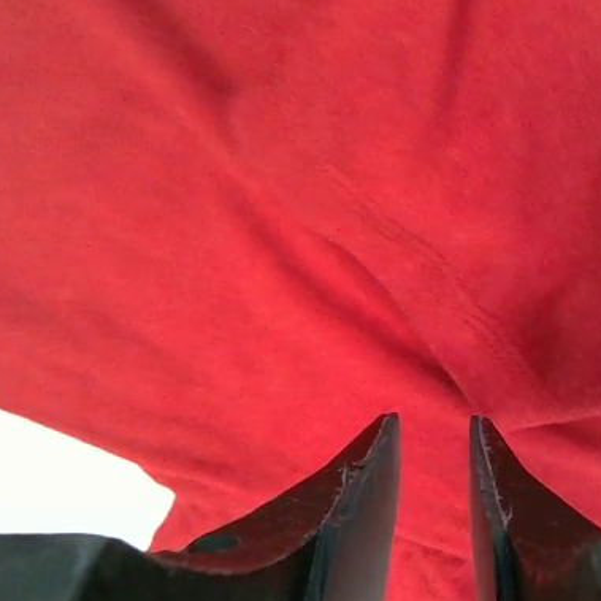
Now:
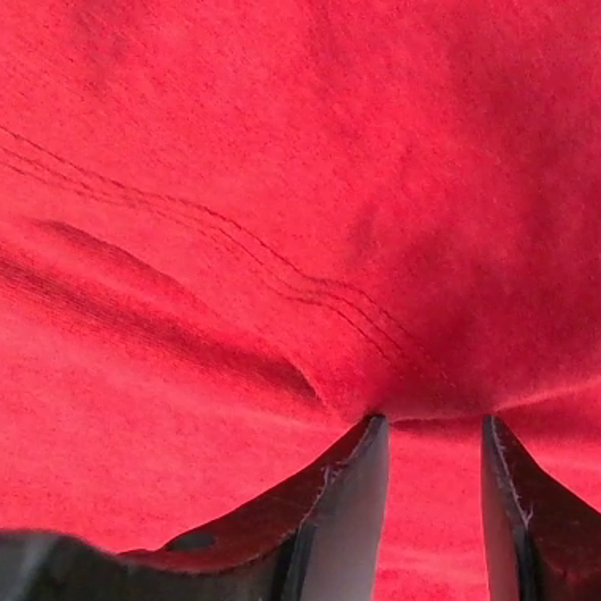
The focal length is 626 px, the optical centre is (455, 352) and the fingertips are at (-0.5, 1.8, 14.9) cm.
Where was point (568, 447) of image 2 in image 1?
out of view
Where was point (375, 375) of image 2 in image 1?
[492, 377]
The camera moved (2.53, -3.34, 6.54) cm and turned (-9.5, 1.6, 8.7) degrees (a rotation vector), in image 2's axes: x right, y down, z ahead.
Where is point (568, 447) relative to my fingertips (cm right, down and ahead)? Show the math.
Match in image 1: out of view, so can't triangulate
Estimated depth ~ 18.1 cm
Right of the camera = (x - centre x) * depth / focal length = (568 - 455) * 18.1 / 626 = 3.3 cm
Down from the camera = (y - centre y) * depth / focal length = (447 - 352) * 18.1 / 626 = 2.7 cm
From the fingertips = (right, down, depth) - fingertips = (3.3, 2.7, 18.1) - (-0.5, 1.8, 14.9) = (3.8, 0.9, 3.2) cm
Between the fingers? no
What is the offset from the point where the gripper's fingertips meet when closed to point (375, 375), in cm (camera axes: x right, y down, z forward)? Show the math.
Match in image 1: (492, 377)
Lens distortion: small
Corrected for the turn = (492, 377) rotated by (9.5, -1.6, -8.7) degrees = (470, 269)
Shift in y = 269 - 375 = -106 px
Pixels from centre = 269 - 352 = -83 px
Depth = (focal length * move down - pixels from centre * move ahead) / shift = (626 * (-3.34) - (-83) * 6.54) / (-106) = (-2090.84 - (-542.82)) / (-106) = -1548.02 / (-106) = 14.6 cm
Right of the camera = (x - centre x) * depth / focal length = (375 - 455) * 14.6 / 626 = -1.9 cm
Down from the camera = (y - centre y) * depth / focal length = (375 - 352) * 14.6 / 626 = 0.5 cm
From the fingertips = (right, down, depth) - fingertips = (-1.9, 0.5, 14.6) - (-0.5, 1.8, 14.9) = (-1.4, -1.3, -0.3) cm
Between the fingers? maybe
